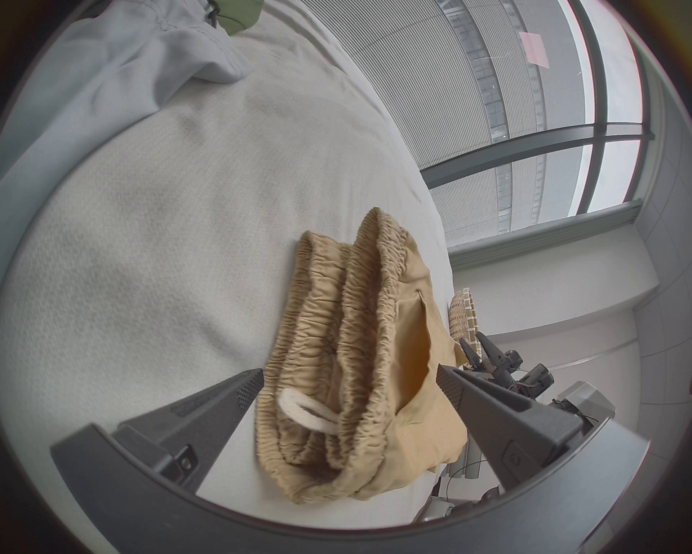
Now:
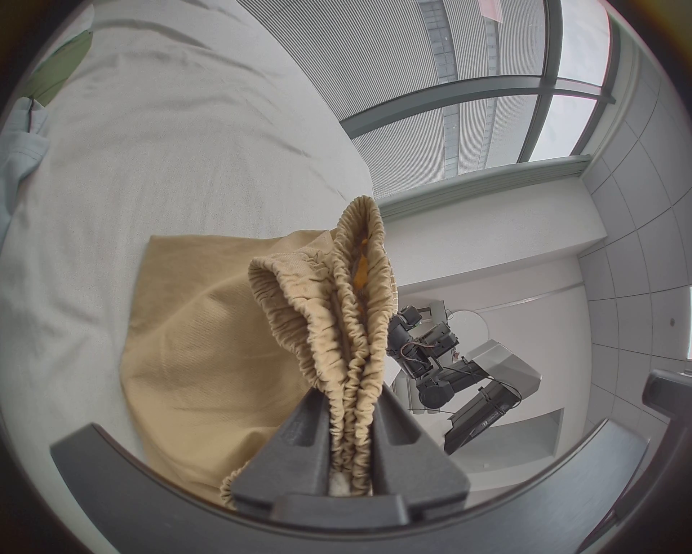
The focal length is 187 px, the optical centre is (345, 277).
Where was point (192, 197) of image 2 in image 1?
hidden
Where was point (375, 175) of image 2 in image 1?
[445, 225]
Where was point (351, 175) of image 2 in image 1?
[436, 225]
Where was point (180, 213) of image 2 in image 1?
hidden
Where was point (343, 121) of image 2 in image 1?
[421, 173]
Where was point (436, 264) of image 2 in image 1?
[498, 320]
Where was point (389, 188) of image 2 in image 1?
[456, 239]
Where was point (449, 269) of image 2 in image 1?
[511, 325]
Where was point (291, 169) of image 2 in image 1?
[415, 214]
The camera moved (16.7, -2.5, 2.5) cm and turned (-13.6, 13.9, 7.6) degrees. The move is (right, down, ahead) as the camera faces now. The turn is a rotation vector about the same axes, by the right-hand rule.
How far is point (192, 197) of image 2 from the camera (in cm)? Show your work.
In image 1: hidden, so can't triangulate
Estimated depth ≈ 17.9 cm
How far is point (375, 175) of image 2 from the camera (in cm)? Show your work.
In image 1: (445, 225)
Lens distortion: too large to triangulate
Estimated depth ≈ 148.2 cm
